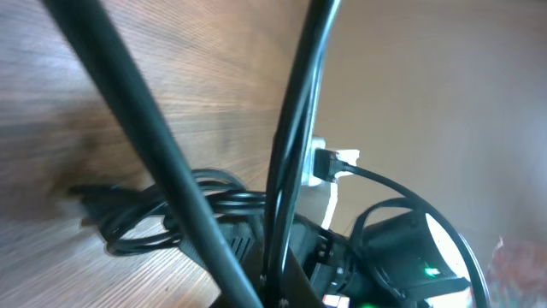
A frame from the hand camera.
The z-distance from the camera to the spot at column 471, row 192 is 74 centimetres.
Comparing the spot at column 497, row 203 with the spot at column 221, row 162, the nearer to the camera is the spot at column 221, row 162.
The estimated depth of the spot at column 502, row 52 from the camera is 67 centimetres.
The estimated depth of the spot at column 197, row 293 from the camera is 37 centimetres.
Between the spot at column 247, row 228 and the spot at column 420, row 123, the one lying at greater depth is the spot at column 420, row 123.
